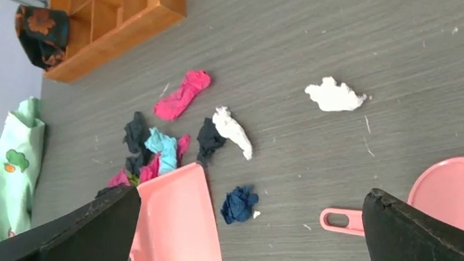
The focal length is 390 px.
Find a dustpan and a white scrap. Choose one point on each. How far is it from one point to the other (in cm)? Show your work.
Dustpan: at (176, 257), depth ≈ 48.9 cm
White scrap: at (335, 98), depth ≈ 36.2 cm
Gap in the image plane ≈ 25.3 cm
Depth gap = 48.9 - 36.2 = 12.7 cm
Total distance = sqrt(gap in the image plane^2 + depth gap^2) = sqrt(25.3^2 + 12.7^2) = 28.3 cm
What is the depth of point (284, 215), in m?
0.397
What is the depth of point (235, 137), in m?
0.436
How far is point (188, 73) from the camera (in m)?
0.487
